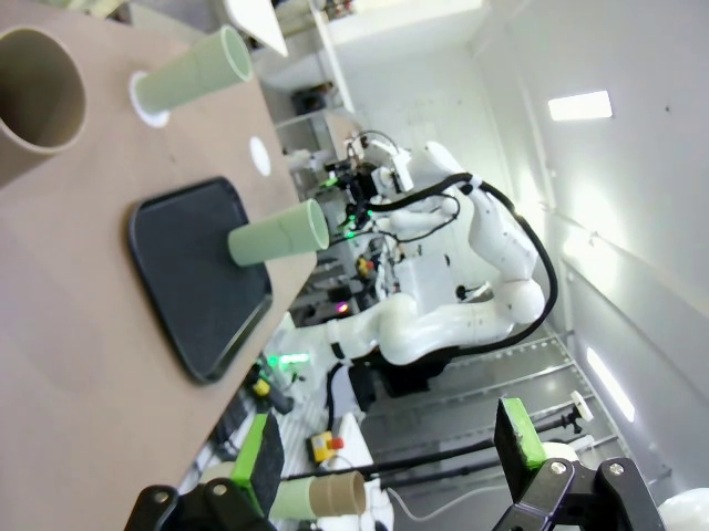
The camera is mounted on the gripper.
The segment joining the tray at pixel (199, 282) and the brown cup at pixel (39, 87) has a length of 0.40 m.
The breadth of the green cup at pixel (279, 232) is about 0.07 m.
The green cup at pixel (279, 232) has a depth from the camera of 0.65 m.
Measured along its longest side, the green cup at pixel (279, 232) is about 0.18 m.
